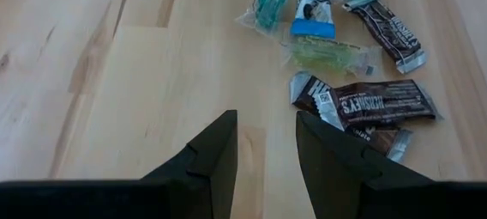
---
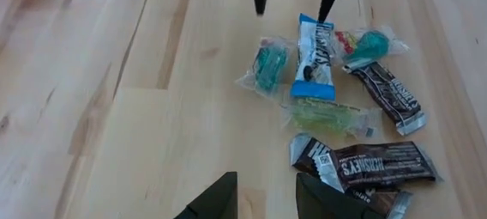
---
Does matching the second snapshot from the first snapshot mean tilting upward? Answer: Yes.
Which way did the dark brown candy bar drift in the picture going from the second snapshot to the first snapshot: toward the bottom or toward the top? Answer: Toward the top.
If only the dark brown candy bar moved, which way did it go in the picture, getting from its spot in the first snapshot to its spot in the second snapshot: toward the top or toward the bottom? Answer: Toward the bottom.
